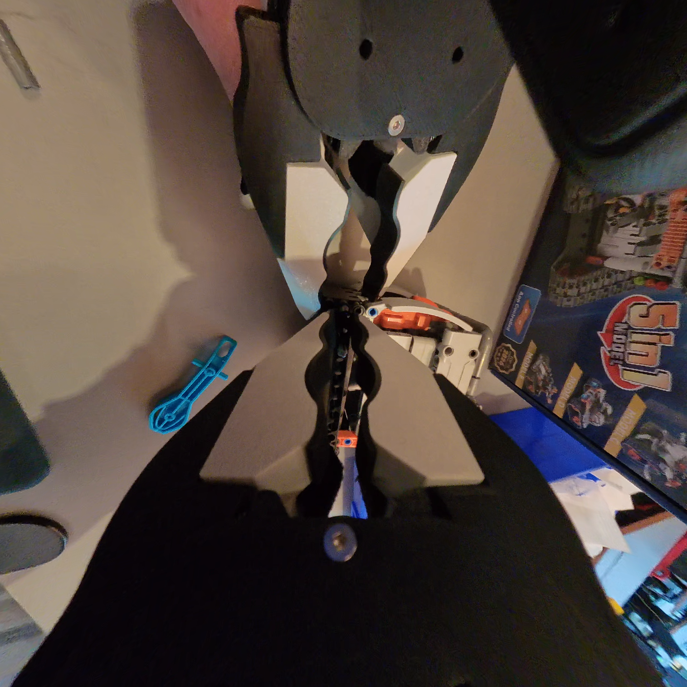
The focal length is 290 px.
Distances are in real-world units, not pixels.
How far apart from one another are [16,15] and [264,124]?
0.533ft

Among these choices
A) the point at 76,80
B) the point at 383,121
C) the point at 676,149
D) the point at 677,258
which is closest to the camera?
the point at 676,149

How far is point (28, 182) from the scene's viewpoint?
15.8 centimetres

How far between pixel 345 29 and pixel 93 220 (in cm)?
18.1

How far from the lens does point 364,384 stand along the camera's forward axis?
10.6cm

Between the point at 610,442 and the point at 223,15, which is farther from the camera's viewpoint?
the point at 610,442

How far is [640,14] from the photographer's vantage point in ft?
0.088

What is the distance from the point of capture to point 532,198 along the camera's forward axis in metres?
0.246

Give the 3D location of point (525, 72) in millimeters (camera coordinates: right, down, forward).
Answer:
(24, -35, 37)

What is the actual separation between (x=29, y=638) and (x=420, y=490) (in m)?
2.725

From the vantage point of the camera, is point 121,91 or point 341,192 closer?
point 341,192

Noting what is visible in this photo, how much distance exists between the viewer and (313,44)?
0.233 ft

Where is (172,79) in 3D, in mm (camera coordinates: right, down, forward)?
(-93, -143, 156)

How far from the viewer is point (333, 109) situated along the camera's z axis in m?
0.084

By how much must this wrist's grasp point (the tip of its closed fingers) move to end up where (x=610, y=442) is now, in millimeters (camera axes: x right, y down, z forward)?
(188, 85, 51)

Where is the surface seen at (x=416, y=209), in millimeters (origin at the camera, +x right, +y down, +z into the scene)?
(34, -61, 132)

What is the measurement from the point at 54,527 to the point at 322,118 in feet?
1.207

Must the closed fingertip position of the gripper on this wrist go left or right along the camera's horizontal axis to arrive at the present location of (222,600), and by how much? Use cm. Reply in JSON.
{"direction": "left", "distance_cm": 1.9}

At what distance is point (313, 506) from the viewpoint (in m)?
0.180

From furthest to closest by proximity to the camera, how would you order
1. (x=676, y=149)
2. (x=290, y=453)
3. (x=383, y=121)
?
(x=383, y=121) > (x=290, y=453) > (x=676, y=149)

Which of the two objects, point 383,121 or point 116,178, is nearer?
point 383,121

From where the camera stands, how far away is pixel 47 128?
151mm

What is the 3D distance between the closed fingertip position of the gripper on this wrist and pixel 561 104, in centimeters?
12.2

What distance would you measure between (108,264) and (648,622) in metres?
5.058

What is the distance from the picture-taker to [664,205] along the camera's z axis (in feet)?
0.568

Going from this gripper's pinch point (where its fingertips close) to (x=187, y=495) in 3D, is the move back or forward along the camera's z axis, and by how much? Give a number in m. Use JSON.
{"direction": "back", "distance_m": 0.093}

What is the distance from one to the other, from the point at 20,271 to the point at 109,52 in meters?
0.131
